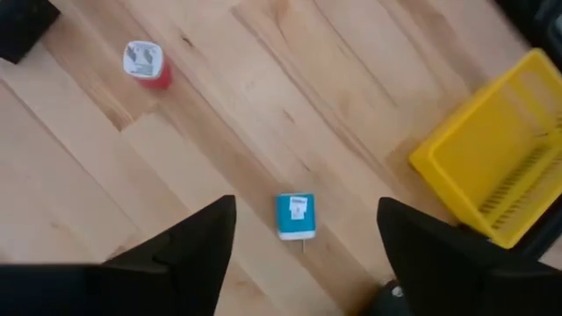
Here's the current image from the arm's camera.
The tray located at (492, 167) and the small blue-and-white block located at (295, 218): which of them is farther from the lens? Probably the tray.
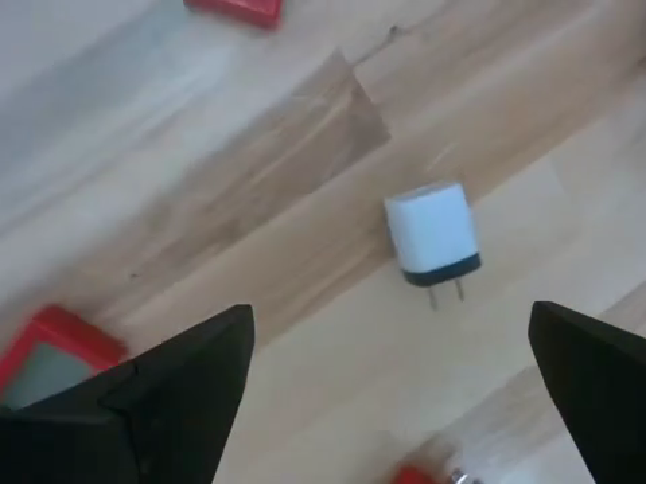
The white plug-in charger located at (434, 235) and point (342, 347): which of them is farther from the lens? Probably point (342, 347).
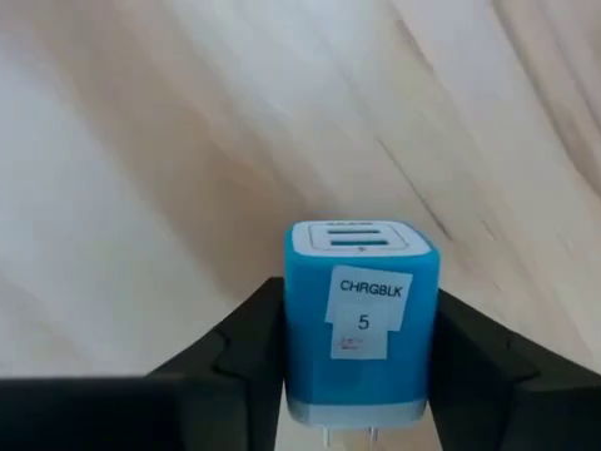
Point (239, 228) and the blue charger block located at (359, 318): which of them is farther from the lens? Probably point (239, 228).
